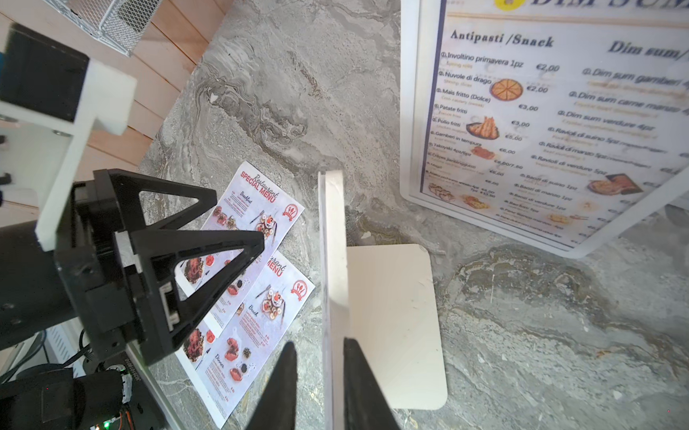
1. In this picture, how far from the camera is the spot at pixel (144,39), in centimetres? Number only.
45.4
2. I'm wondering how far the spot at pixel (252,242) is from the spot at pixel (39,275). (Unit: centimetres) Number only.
10.3
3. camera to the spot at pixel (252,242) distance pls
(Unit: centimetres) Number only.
17.6
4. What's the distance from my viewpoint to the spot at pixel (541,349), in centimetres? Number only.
26.1
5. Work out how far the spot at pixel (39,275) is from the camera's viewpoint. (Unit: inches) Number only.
4.6
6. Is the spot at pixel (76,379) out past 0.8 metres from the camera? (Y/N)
N
